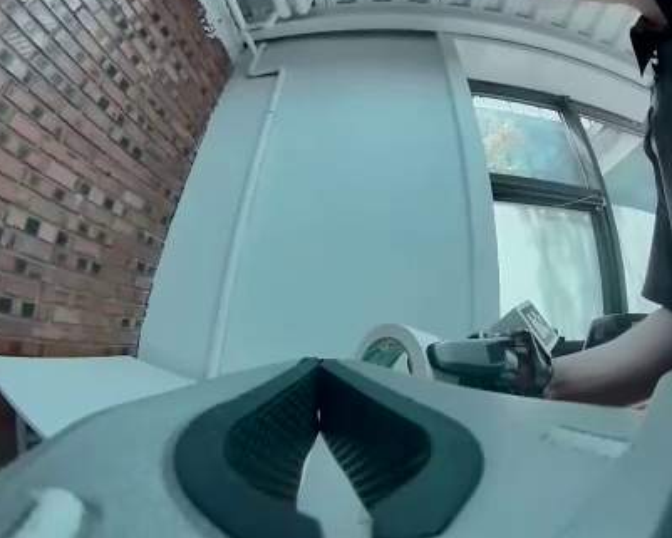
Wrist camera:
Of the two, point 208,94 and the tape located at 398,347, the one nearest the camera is the tape located at 398,347.
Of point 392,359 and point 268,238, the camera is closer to point 392,359.
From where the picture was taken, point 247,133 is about 1112 mm away.
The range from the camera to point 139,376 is 698 mm.
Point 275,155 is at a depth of 1068 mm.
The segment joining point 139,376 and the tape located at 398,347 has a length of 884 mm.
